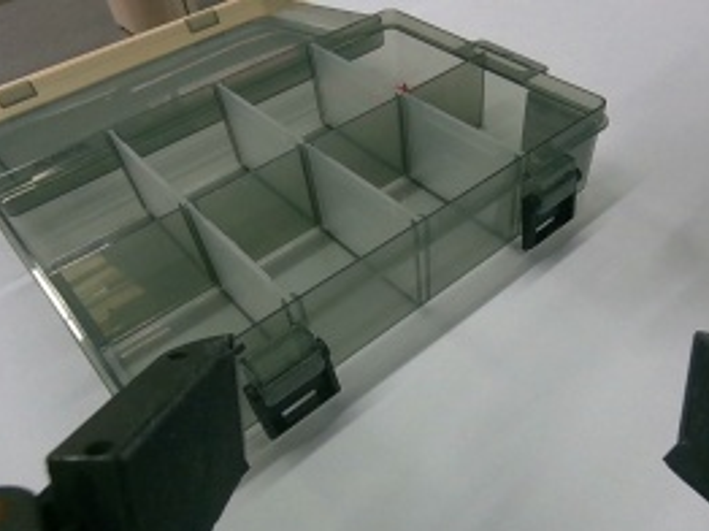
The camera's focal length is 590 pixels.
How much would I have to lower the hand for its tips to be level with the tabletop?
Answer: I'd estimate 2.8 inches.
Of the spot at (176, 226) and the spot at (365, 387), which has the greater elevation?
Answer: It's the spot at (176, 226).
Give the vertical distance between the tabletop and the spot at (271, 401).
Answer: It's 0.9 inches up.
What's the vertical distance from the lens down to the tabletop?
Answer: It's 6.4 inches up.
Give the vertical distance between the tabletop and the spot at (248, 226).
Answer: It's 0.8 inches up.
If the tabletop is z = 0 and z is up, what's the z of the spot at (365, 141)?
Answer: It's 1.2 inches up.
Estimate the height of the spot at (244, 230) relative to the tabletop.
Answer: Its height is 0.8 inches.
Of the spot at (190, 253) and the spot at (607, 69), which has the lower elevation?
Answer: The spot at (607, 69) is lower.
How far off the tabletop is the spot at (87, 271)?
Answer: Its height is 1.4 inches.
